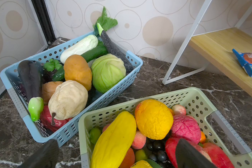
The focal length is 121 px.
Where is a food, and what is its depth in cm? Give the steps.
Location: (153, 117)
Edge pixels: (142, 134), (163, 103)
Span in pixels = sqrt((163 - 142)**2 + (134 - 103)**2) = 37 px
Actual span ~ 6.8 cm
Depth = focal length * actual span / span in pixels = 121 * 6.8 / 37 = 22.2 cm
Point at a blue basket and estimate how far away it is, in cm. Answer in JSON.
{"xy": [137, 61], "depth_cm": 34.9}
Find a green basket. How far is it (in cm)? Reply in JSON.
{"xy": [197, 98], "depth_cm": 30.2}
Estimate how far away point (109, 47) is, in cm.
36.0
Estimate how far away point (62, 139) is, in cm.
24.7
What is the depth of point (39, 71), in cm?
28.4
